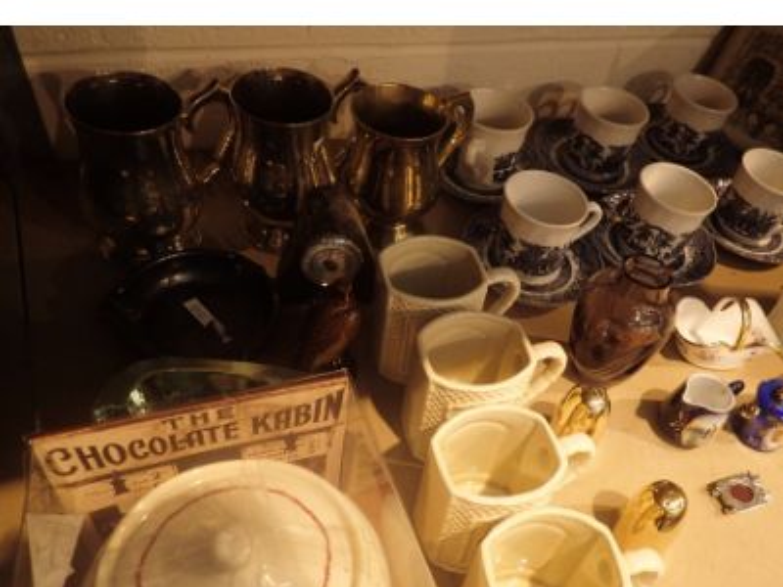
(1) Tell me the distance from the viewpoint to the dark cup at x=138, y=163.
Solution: 722 millimetres
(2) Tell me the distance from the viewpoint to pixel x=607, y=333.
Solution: 808 millimetres
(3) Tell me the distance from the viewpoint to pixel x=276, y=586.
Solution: 534 millimetres
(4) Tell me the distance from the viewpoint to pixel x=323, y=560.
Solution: 551 millimetres
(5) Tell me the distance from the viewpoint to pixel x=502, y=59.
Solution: 979 millimetres
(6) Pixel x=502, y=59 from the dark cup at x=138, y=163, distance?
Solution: 404 millimetres
